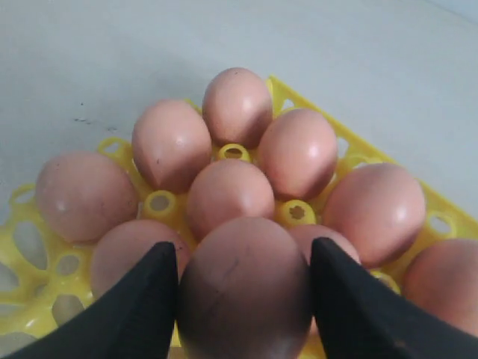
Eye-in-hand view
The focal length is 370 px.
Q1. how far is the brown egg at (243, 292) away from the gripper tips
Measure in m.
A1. 0.022

